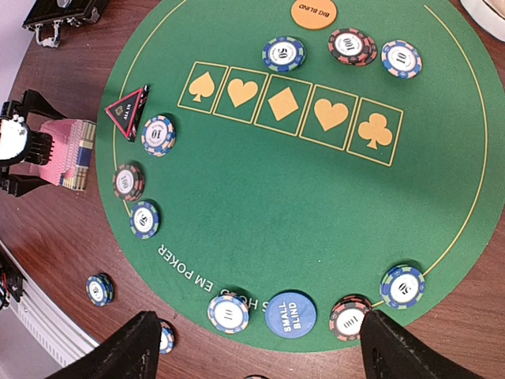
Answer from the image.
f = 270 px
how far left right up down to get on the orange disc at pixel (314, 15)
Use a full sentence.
To line the gripper up with the orange disc at pixel (314, 15), it should move 5.9 centimeters right and 15.8 centimeters up.
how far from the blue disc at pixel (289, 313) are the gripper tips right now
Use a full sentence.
The blue disc at pixel (289, 313) lies roughly 15.4 centimeters from the fingertips.
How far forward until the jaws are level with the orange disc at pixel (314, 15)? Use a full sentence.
To be level with the orange disc at pixel (314, 15), the gripper must still advance 23.1 centimeters.
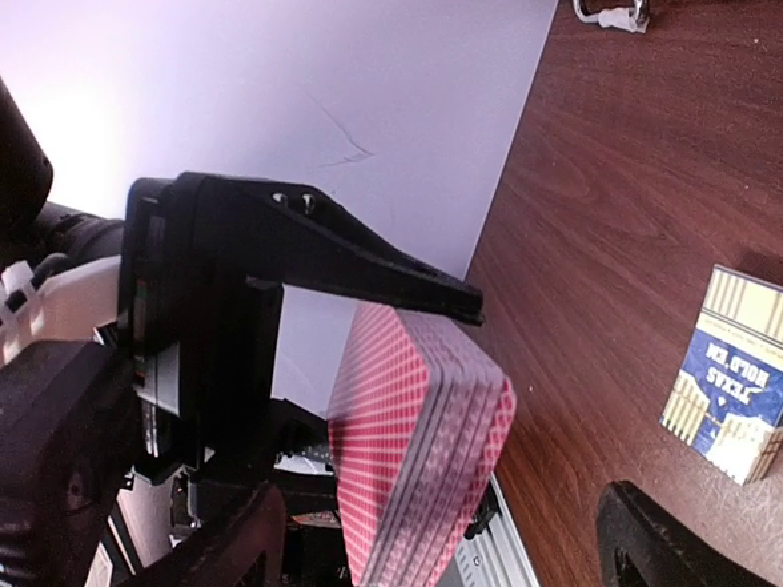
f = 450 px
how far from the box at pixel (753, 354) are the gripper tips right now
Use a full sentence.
The box lies roughly 16.6 centimeters from the fingertips.
